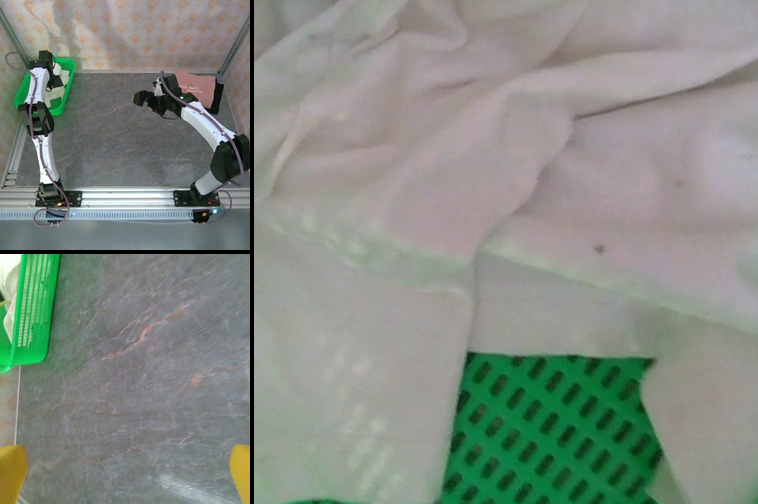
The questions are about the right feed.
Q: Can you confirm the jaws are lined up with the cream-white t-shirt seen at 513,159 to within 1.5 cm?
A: no
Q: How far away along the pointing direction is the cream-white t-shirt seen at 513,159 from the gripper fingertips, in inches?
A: 2.9 in
